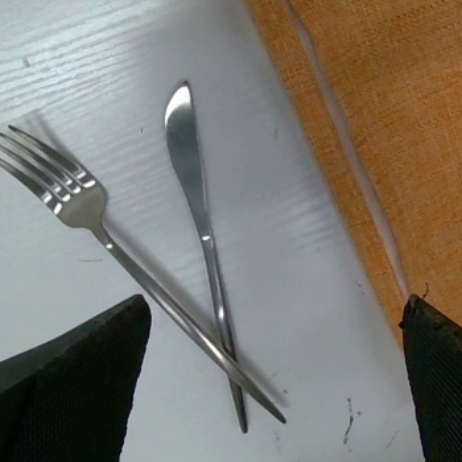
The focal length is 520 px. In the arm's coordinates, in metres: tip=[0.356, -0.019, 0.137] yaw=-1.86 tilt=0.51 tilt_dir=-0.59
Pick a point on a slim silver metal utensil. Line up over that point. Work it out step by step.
Slim silver metal utensil: pixel (180, 118)
Spot straight below the gripper: (243, 183)
Gap right in the image ≈ -0.029 m
Gap up in the image ≈ 0.033 m
Image right, in the arm's axes = (cos(yaw), sin(yaw)) = (cos(-1.86), sin(-1.86)) = (-0.285, -0.958)
Image up, in the arm's axes = (-sin(yaw), cos(yaw)) = (0.958, -0.285)
Move = gap right * image right + gap up * image up = -0.029 * (-0.285, -0.958) + 0.033 * (0.958, -0.285) = (0.040, 0.018) m
New position = tip + move = (0.356, -0.019) + (0.040, 0.018) = (0.396, -0.001) m
Length of the move = sqrt(0.040^2 + 0.018^2) = 0.044 m
Lined up to begin with (within 0.02 m)? 0.044 >= 0.02, so no
